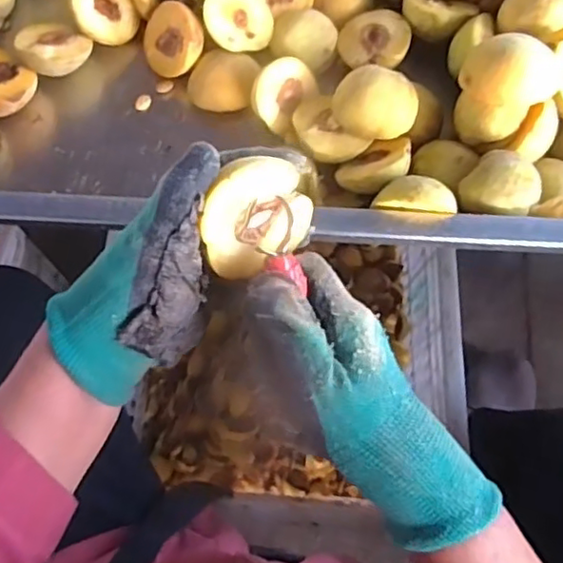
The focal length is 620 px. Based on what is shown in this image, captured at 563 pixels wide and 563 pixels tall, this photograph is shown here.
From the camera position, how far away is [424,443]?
316mm

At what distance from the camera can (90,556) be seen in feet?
1.47

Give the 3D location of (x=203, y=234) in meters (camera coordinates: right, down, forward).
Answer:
(-0.042, -0.027, 0.328)

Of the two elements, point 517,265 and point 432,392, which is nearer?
point 432,392

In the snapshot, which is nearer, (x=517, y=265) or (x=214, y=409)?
(x=214, y=409)

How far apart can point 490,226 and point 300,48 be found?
0.742ft

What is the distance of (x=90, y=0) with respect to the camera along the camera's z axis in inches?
21.33

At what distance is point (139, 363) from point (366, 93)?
27.9cm

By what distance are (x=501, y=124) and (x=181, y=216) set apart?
297mm

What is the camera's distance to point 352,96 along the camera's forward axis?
48.6cm

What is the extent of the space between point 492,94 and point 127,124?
315 mm

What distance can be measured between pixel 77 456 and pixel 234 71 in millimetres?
340

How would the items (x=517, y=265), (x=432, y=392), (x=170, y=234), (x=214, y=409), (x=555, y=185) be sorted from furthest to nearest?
(x=517, y=265), (x=214, y=409), (x=432, y=392), (x=555, y=185), (x=170, y=234)

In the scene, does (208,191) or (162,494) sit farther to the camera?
(162,494)

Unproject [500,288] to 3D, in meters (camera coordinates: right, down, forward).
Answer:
(0.313, 0.005, 0.903)

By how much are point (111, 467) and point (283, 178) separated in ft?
1.07

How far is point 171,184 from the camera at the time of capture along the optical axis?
314 millimetres

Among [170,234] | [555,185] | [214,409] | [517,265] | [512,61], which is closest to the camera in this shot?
[170,234]

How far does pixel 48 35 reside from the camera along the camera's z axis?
1.791 ft

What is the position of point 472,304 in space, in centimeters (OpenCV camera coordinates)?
(26.7, 2.8, 88.6)

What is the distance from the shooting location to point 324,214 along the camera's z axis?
0.46 metres

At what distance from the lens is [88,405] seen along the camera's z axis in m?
0.34

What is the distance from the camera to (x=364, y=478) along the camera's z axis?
316mm
